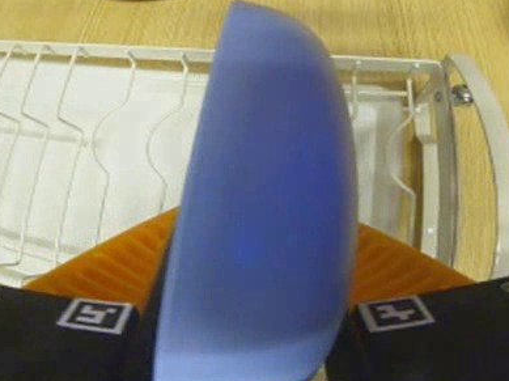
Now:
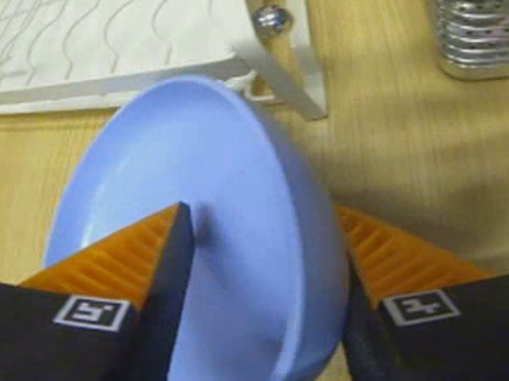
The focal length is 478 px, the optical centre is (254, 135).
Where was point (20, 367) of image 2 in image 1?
on the gripper
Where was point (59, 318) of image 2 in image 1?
on the gripper
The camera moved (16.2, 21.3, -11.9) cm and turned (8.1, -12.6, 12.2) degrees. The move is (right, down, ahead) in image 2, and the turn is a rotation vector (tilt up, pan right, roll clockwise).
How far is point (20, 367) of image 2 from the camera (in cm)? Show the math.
In image 1: it moves with the camera, so can't triangulate
Depth: about 6.5 cm
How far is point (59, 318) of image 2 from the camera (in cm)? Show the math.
In image 1: it moves with the camera, so can't triangulate
Depth: about 8.0 cm
